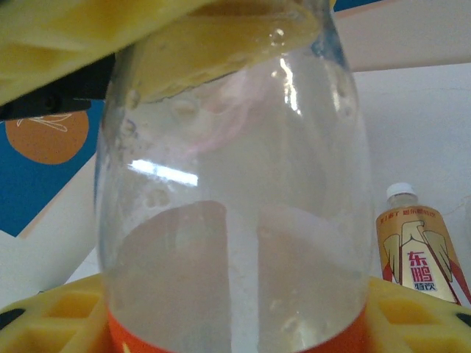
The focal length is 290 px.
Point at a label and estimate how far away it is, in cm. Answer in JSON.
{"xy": [417, 255], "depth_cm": 26.3}
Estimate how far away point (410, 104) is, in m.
0.462
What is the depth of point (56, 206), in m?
0.655
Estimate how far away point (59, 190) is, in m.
0.652
